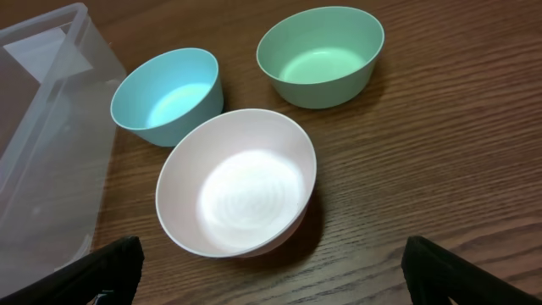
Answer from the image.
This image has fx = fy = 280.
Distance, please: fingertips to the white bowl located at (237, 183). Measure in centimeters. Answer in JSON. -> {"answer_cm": 14.7}
